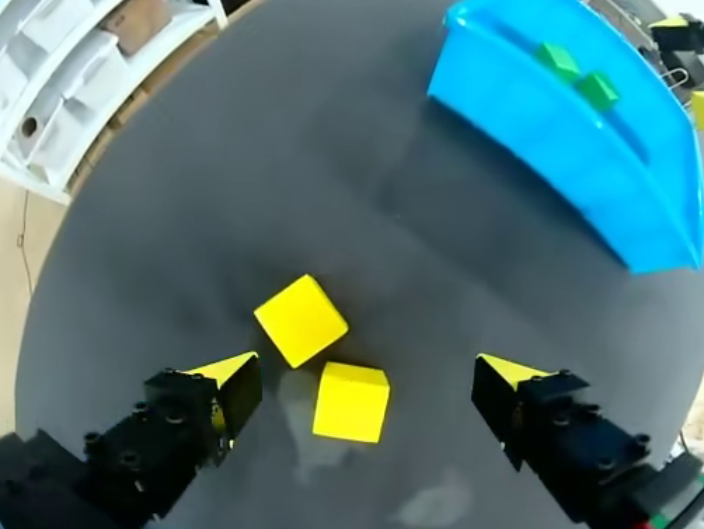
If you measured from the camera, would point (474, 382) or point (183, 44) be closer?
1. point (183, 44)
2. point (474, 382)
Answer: 2
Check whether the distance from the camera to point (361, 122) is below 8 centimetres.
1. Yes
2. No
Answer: 2
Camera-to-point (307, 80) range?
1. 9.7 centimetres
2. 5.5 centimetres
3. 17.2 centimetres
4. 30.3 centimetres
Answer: 3
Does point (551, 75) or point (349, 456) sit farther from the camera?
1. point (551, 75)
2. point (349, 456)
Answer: 2
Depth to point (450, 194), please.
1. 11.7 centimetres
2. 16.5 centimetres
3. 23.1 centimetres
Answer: 2
